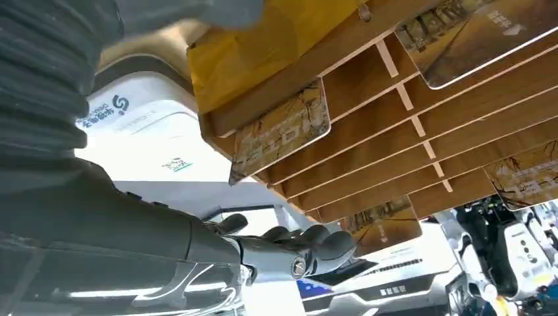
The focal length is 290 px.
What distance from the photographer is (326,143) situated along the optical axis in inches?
7.05

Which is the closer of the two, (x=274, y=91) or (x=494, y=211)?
(x=274, y=91)

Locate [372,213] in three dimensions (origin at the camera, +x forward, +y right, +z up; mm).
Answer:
(226, 74, -43)

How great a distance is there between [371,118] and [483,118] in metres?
0.072

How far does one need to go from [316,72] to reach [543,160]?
0.158m

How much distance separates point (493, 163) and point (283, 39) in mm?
163

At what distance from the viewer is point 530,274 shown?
158.3cm

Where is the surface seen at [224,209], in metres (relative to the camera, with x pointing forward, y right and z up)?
(3.578, -0.687, -0.622)

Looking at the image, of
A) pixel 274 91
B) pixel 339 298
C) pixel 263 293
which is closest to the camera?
pixel 274 91

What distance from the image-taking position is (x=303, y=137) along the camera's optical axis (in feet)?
0.385

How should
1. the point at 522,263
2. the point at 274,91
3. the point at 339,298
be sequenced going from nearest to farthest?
the point at 274,91 → the point at 522,263 → the point at 339,298

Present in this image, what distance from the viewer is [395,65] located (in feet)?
0.453

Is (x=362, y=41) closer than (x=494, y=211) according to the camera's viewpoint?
Yes

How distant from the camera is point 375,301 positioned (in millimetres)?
7342

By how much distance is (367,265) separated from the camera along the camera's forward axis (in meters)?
1.473

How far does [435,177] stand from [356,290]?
8.478 m

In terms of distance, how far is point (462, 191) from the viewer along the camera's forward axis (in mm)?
217

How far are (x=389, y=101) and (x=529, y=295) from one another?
2.116m

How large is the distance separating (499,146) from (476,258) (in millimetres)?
1859

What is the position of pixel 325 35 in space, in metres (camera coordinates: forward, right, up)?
(0.135, 0.022, 0.059)

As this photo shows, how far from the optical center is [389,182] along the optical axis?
0.219 m

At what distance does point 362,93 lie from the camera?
0.148 metres

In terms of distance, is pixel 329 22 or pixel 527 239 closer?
pixel 329 22
